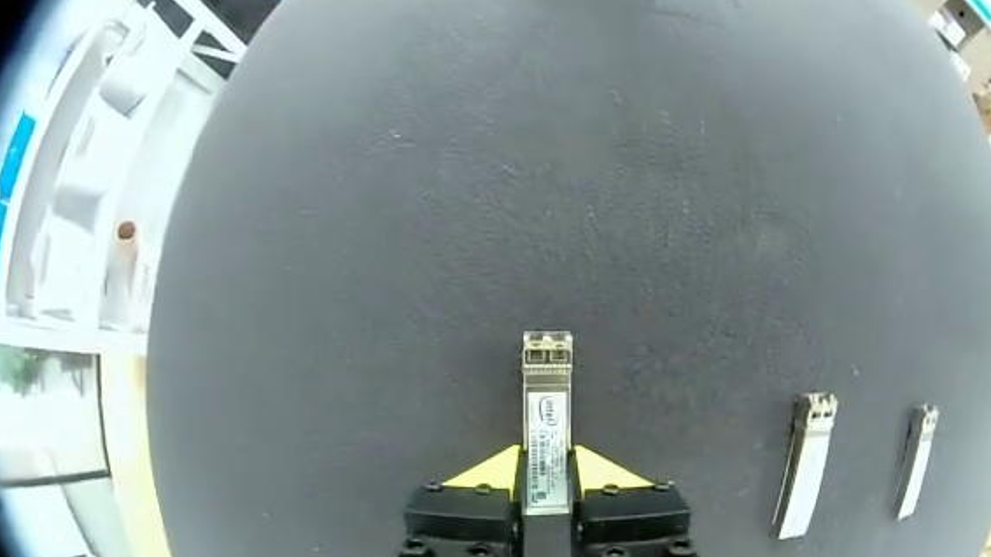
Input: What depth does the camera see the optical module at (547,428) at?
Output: 10.9 centimetres
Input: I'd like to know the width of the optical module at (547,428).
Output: 1.4 centimetres
